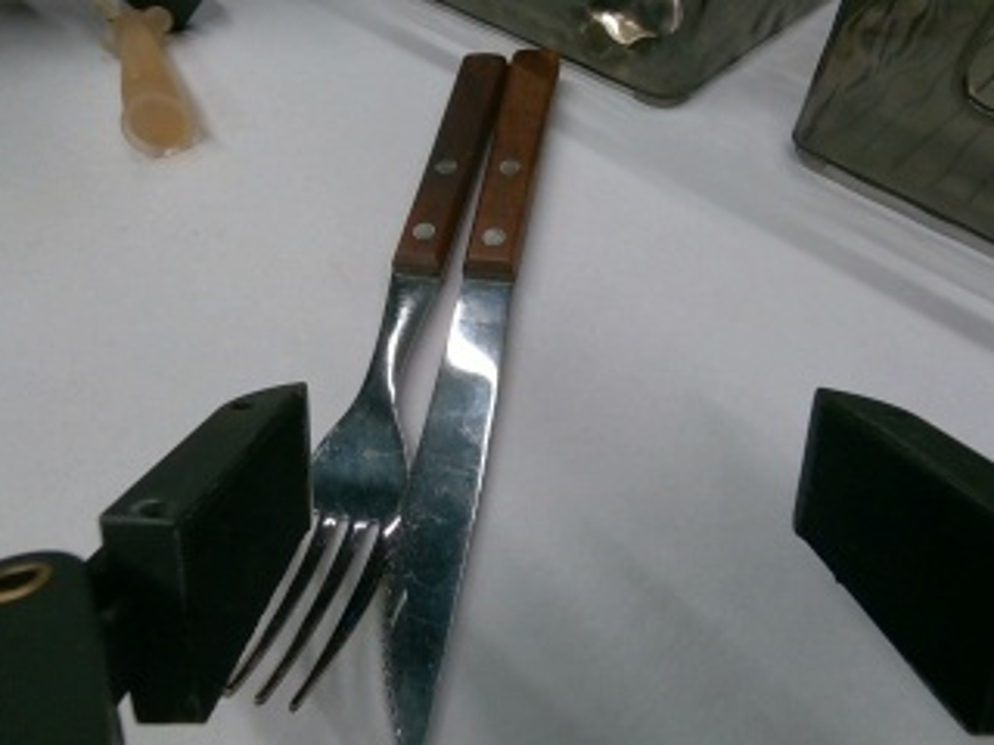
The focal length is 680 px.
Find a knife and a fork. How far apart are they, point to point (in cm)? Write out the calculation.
Knife: pixel (439, 507), depth: about 13.5 cm
Fork: pixel (361, 457), depth: about 14.2 cm
Offset in the image plane: about 1.9 cm
Depth offset = 14.2 - 13.5 = 0.7 cm
Total distance = sqrt(offset in the image plane^2 + depth offset^2) = sqrt(1.9^2 + 0.7^2) = 2.0 cm
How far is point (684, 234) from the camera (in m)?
0.181
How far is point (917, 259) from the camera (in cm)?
17.4
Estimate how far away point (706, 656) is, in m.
0.118
